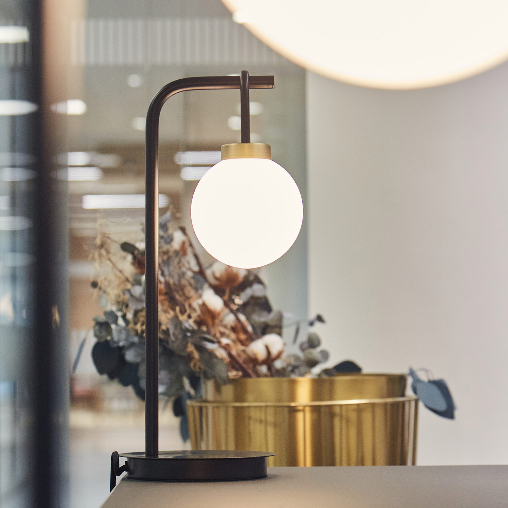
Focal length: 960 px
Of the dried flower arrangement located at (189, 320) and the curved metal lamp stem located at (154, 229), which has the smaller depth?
the curved metal lamp stem
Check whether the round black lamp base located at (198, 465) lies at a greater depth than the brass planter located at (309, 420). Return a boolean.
false
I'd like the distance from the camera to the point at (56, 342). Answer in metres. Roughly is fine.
2.01 m
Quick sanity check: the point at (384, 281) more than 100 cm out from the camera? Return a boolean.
true
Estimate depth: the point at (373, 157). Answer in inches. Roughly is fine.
82 in
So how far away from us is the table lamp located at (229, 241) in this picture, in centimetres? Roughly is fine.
116 cm
